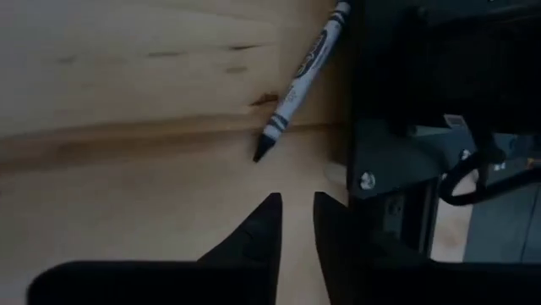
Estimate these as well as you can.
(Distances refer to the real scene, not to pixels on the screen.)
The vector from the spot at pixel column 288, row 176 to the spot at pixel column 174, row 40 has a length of 7.8 cm.
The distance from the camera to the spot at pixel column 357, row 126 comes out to 13.0 cm.
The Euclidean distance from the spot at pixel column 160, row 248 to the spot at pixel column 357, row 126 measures 10.2 cm.
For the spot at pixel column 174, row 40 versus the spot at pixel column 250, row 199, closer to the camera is the spot at pixel column 174, row 40.
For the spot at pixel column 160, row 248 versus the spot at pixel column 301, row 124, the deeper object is the spot at pixel column 301, row 124.
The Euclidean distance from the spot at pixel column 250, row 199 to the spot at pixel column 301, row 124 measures 4.3 cm.
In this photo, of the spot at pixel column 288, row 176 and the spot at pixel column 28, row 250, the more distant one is the spot at pixel column 288, row 176.
